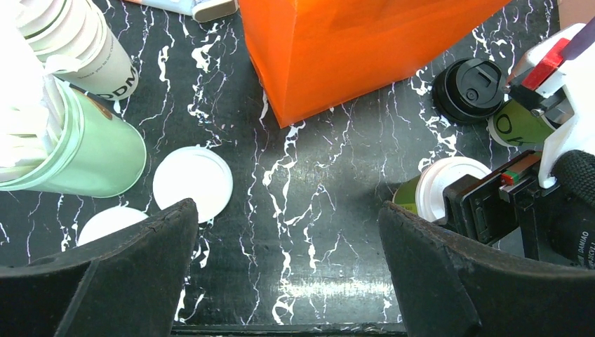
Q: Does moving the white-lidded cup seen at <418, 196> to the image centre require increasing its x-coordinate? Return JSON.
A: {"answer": "no"}
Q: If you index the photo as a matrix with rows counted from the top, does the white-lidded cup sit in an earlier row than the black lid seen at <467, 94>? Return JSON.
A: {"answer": "no"}
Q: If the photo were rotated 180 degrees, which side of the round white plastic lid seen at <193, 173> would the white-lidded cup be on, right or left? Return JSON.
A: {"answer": "left"}
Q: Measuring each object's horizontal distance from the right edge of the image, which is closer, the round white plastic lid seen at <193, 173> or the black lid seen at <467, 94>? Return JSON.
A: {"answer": "the black lid"}
